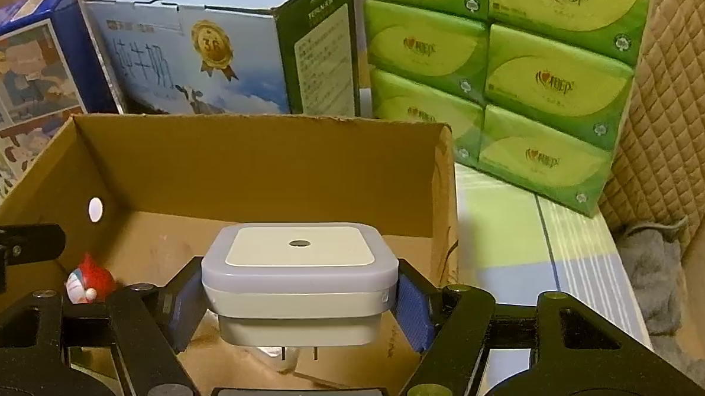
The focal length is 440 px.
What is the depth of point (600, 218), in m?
0.358
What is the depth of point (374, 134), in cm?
31.1
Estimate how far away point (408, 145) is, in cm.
31.0
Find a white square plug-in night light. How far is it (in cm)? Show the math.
Location: (301, 273)
Endpoints: (203, 285), (396, 284)
Apparent span = sqrt((396 - 203)^2 + (285 - 284)^2) = 193 px
True span ≈ 5.1 cm
Depth = focal length * true span / apparent span = 440 * 5.1 / 193 = 11.6 cm
